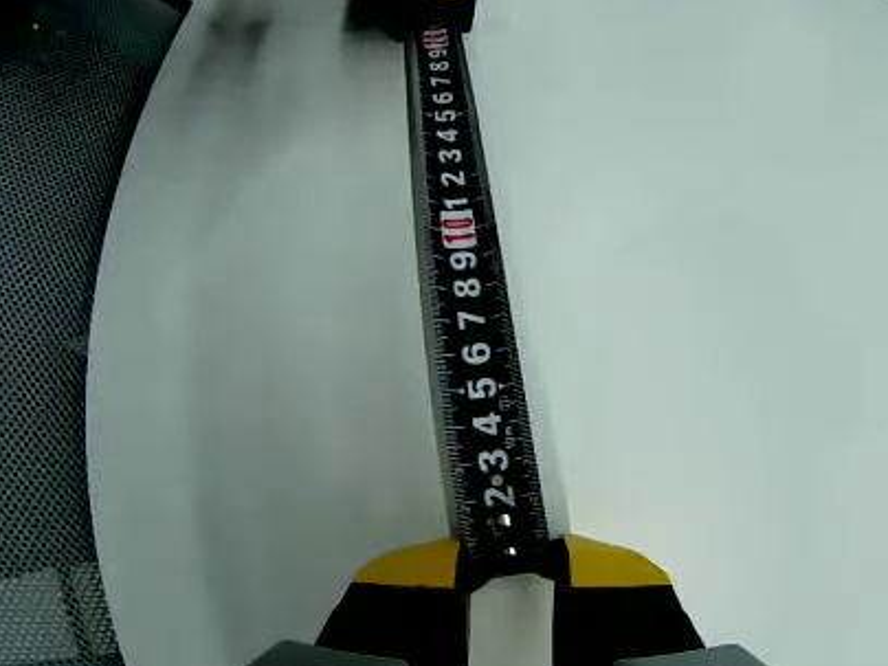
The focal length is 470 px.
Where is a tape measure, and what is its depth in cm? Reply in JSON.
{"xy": [475, 374], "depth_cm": 12.3}
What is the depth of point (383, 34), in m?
0.19
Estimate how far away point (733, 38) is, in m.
0.19
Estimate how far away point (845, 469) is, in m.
0.13
